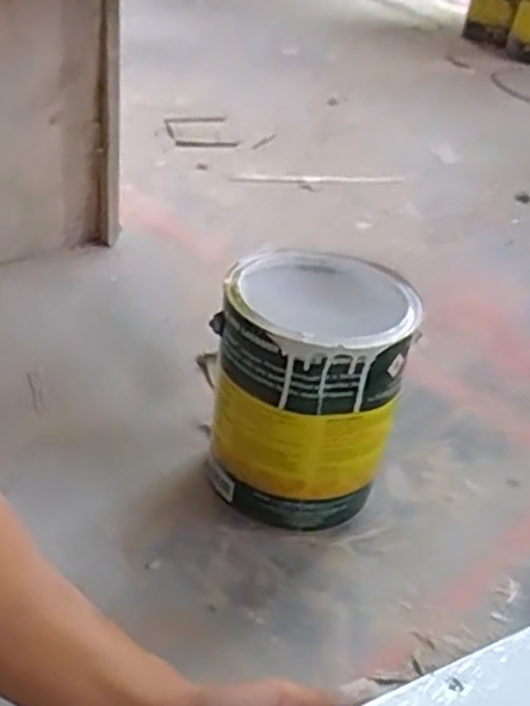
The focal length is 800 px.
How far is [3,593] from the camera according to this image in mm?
382

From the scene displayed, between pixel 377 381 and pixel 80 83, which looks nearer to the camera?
pixel 377 381

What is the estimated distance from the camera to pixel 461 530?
0.746 m

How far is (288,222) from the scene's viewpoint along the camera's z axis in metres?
1.345

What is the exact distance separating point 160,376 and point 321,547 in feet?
1.028

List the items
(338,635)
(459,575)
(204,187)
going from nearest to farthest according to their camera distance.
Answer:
(338,635), (459,575), (204,187)

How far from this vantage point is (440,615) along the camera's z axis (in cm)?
65.6

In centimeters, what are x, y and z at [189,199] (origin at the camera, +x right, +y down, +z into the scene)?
(-11.8, -23.6, 129.5)

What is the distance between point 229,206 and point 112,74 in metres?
0.348

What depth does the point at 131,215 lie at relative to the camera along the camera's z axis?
3.950 feet

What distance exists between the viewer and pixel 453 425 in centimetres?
87.3

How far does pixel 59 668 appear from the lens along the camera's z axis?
1.278 ft

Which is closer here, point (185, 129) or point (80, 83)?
point (80, 83)

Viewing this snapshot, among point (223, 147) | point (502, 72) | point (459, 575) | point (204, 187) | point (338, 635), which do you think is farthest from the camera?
point (502, 72)

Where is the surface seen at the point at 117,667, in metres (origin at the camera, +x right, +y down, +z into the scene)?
(-0.078, 0.165, 0.403)

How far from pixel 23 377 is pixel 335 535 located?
39.7 centimetres

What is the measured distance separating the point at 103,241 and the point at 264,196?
0.332 metres

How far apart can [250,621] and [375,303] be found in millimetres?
296

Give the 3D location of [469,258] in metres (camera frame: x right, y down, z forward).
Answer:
(0.302, -0.137, 1.225)

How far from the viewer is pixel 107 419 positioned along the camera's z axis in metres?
0.830

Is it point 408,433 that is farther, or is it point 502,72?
point 502,72

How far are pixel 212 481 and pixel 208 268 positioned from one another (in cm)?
38.7

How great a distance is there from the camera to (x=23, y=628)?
384mm
